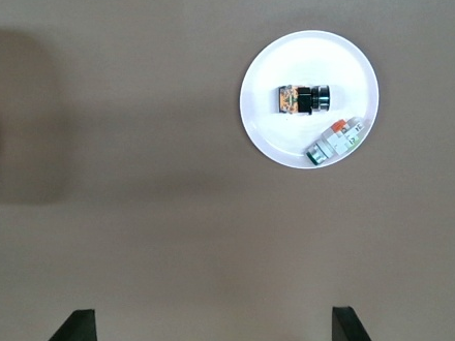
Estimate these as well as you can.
How much does the wrist need to advance for the fingertips to be even with the white plate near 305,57 (inches)?
Answer: 15.1 in
Is the white plate to the gripper's left or to its right?
Answer: Right
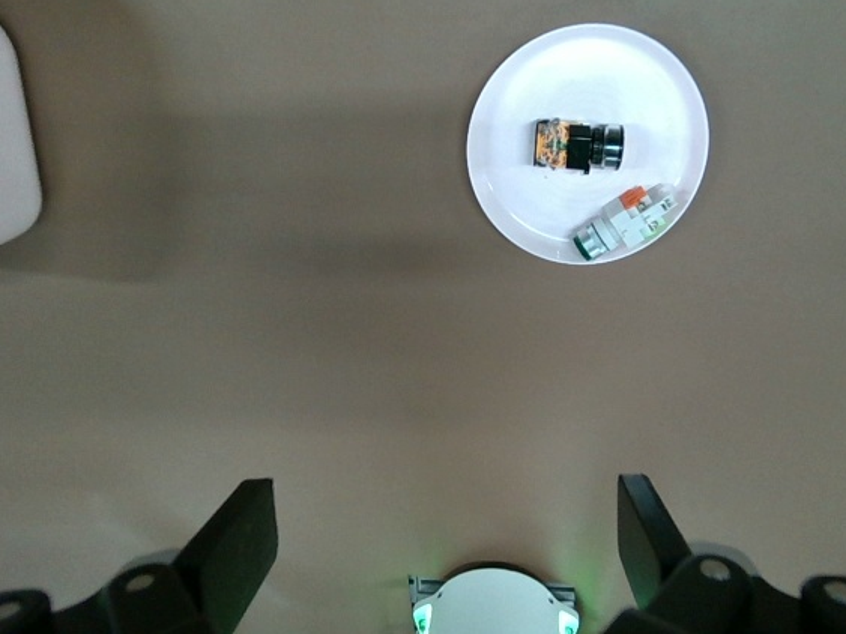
How much does the wrist need to advance for the fingertips to be even with the white plate near 592,71 (inches)?
Answer: 11.5 in
Is the white plate near 592,71 to the gripper's left or to its right?
Answer: Right
